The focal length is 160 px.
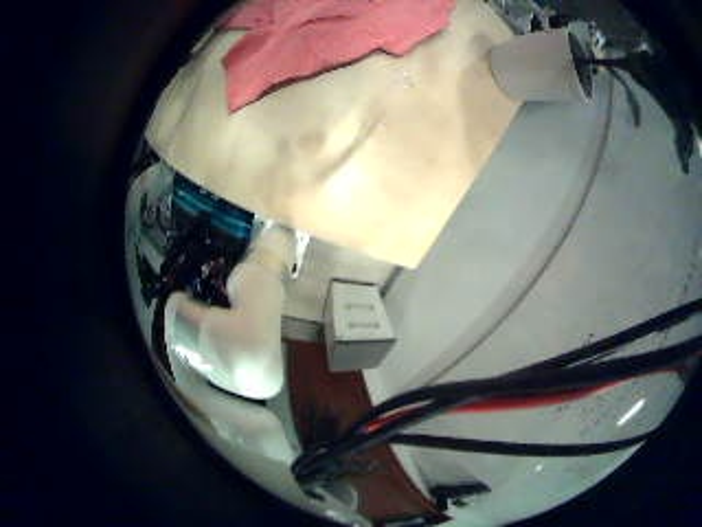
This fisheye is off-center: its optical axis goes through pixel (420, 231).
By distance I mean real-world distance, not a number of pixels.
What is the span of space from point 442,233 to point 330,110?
941 mm

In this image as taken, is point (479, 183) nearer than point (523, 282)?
No

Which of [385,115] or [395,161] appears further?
[395,161]

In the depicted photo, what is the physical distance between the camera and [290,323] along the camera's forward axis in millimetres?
1186

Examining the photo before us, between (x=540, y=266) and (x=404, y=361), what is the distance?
3.372ft

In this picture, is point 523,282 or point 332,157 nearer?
point 332,157

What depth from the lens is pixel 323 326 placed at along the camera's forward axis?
55.14 inches

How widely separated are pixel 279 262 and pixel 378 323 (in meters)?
1.001

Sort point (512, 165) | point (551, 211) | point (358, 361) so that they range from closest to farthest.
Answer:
1. point (551, 211)
2. point (512, 165)
3. point (358, 361)

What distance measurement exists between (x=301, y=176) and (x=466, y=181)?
0.365m

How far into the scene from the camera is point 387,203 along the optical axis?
13.41 inches

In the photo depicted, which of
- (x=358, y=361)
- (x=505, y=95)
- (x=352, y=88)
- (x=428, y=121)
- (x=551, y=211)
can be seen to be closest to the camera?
(x=352, y=88)

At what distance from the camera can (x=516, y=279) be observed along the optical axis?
2.148 feet

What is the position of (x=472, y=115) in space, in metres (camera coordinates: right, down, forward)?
(0.119, -0.271, 0.323)

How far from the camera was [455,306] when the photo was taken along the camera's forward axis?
84.0 cm

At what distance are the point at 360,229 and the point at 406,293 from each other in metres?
0.926

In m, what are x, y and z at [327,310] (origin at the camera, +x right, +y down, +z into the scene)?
(-0.745, 0.626, 1.125)

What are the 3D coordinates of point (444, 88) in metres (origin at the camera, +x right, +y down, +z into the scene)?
(0.047, -0.297, 0.271)

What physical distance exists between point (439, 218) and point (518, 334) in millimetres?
601

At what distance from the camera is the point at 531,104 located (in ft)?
2.635

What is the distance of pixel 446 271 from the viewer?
3.157 feet

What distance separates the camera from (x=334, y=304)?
99.5 centimetres

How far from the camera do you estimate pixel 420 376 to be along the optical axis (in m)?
0.817
